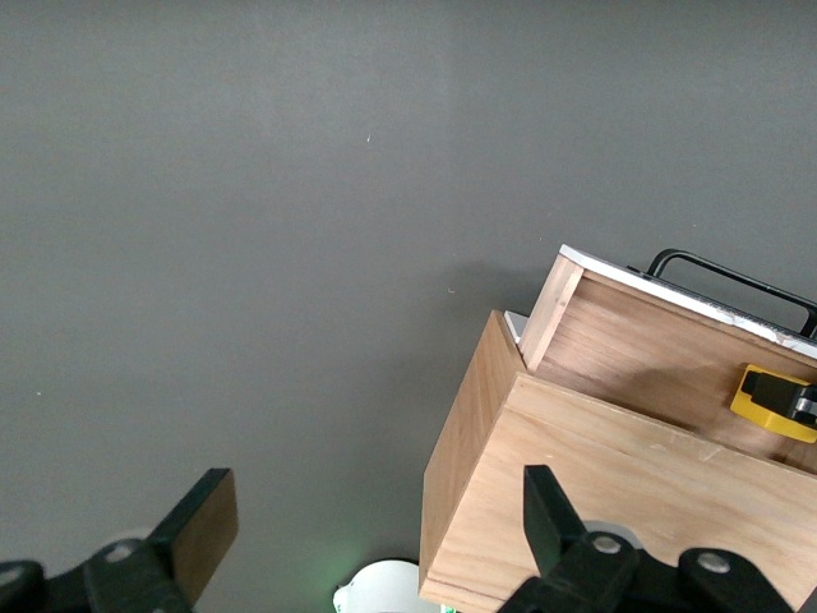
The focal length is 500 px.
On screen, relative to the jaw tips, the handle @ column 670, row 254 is higher.
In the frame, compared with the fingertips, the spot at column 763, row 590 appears lower.
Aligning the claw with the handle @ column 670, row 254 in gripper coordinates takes 24.2 cm to the right and 8.9 cm up.
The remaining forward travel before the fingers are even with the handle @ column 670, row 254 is 28.8 cm.
